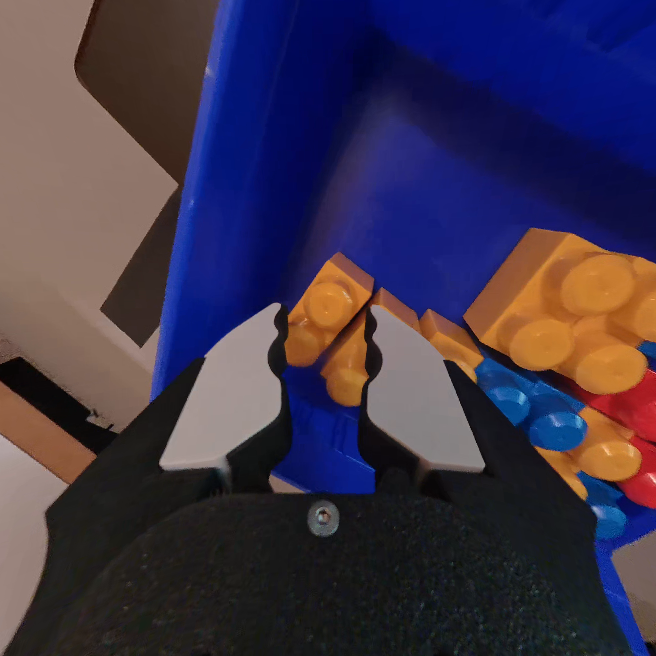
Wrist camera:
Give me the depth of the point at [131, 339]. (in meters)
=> 0.257 meters
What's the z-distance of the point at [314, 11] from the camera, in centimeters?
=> 9.3 centimeters
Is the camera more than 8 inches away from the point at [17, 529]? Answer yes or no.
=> Yes
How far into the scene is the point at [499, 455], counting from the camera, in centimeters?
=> 6.4 centimeters
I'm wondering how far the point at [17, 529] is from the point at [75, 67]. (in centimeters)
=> 48.0 centimeters
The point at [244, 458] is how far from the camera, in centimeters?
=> 6.5 centimeters
